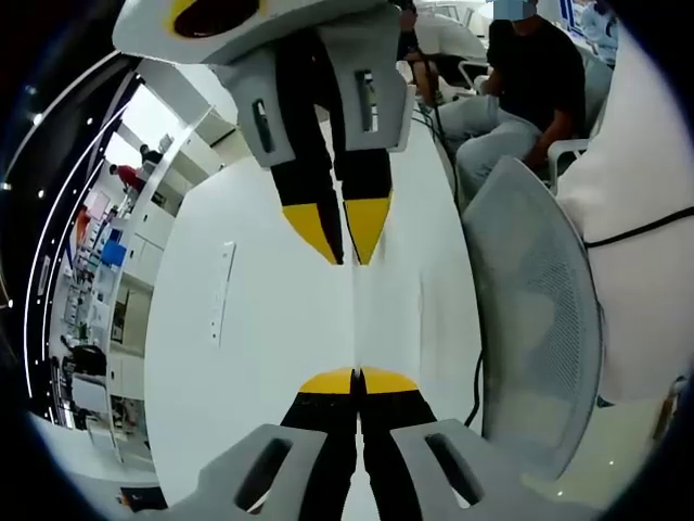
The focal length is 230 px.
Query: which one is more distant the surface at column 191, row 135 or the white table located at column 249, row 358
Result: surface at column 191, row 135
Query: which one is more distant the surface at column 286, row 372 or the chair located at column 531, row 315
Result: surface at column 286, row 372
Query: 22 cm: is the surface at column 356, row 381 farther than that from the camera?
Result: No.
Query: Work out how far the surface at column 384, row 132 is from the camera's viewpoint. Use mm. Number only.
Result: 81
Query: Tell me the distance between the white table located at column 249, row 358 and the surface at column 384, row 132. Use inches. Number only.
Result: 19.6
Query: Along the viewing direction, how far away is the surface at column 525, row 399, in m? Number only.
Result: 0.207
